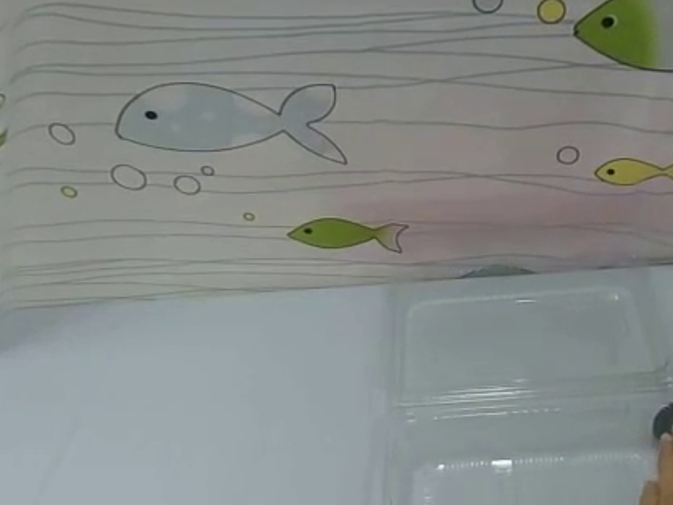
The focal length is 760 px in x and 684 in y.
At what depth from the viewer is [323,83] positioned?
56.3 cm

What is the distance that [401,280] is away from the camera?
69.6 cm

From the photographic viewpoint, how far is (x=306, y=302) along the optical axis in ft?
2.274

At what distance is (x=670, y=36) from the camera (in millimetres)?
502

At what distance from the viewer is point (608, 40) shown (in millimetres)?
509

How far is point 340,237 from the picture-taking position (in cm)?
67.0

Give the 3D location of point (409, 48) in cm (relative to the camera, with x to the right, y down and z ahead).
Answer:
(5.2, -15.4, 53.6)

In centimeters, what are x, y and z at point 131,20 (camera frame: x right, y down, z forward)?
(-12.9, -16.6, 54.0)

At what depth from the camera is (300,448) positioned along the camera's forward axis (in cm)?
57.0

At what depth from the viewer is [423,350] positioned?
24.37 inches

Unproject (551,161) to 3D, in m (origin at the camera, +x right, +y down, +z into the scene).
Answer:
(0.168, -0.079, 0.581)

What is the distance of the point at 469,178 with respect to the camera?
2.008 feet
